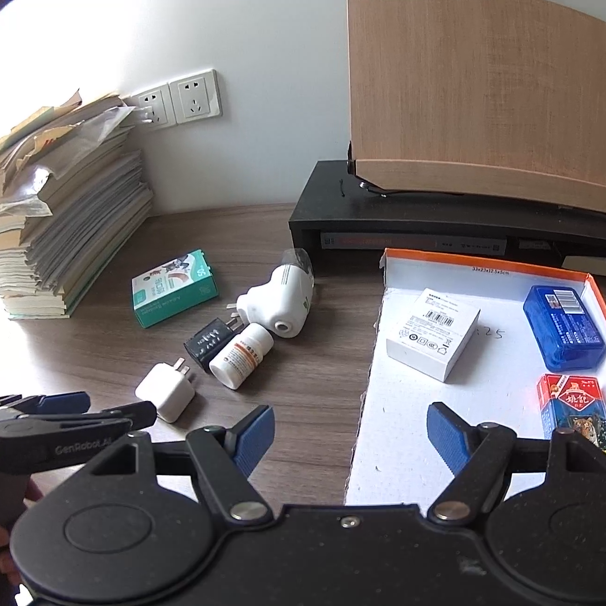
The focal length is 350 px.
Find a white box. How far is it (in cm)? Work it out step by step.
Position in the image: (434, 338)
Endpoints: (401, 317), (465, 347)
Apparent size = sqrt((465 - 401)^2 + (347 - 317)^2) = 71 px
True size ≈ 6.2 cm
Distance = focal length * true size / apparent size = 350 * 6.2 / 71 = 30.6 cm
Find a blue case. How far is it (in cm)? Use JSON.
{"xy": [563, 326], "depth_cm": 27.9}
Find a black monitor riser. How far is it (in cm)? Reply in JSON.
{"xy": [441, 223], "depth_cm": 33.5}
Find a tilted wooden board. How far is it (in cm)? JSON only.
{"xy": [488, 93], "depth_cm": 30.8}
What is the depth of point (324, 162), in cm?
47.2
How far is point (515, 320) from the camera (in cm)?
33.1
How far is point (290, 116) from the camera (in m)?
0.455
